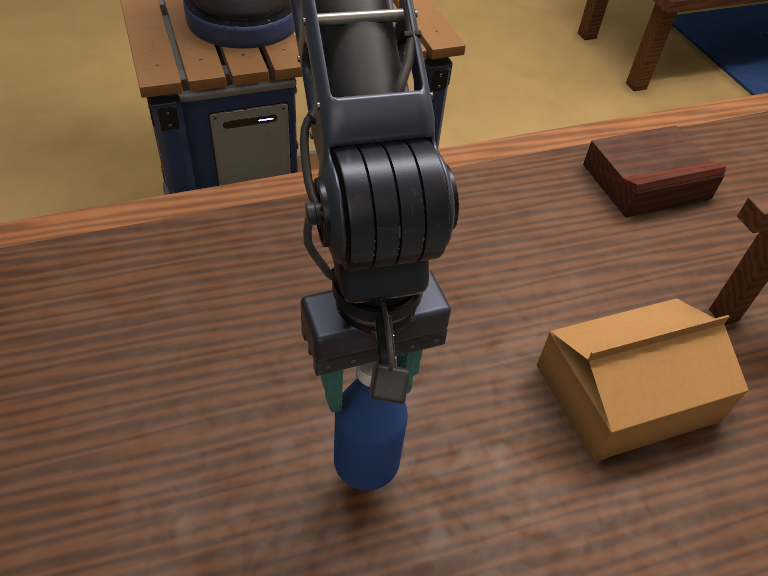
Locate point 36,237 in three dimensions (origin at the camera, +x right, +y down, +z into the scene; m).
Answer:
(-0.473, -0.069, 0.962)

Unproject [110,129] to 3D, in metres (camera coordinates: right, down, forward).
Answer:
(-0.912, -0.528, 2.356)

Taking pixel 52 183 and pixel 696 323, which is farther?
pixel 52 183

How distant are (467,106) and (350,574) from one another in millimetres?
2133

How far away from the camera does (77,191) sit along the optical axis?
2.151 meters

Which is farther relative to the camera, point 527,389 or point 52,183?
point 52,183

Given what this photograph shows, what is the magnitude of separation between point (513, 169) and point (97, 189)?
1503 millimetres

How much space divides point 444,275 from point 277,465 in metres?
0.351

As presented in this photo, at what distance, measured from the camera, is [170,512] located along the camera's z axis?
2.380 ft

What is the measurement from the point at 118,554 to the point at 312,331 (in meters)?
0.349

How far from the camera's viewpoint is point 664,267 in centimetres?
100.5

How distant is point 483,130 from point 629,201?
150.4 cm

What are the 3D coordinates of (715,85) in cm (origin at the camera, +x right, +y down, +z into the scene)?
(130.6, -79.8, 278.5)

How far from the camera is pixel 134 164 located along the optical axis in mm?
2249

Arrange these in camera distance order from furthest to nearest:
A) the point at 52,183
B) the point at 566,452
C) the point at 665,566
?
1. the point at 52,183
2. the point at 566,452
3. the point at 665,566

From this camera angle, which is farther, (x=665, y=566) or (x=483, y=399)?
(x=483, y=399)

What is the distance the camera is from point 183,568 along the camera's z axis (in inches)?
27.16

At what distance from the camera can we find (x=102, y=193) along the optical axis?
215.3 cm

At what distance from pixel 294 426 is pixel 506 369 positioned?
0.268 m

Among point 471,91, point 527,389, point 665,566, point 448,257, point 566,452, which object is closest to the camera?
point 665,566

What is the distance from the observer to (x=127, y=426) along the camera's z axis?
0.786 metres

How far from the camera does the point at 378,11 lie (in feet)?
1.525

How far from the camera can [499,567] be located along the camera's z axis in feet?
2.333
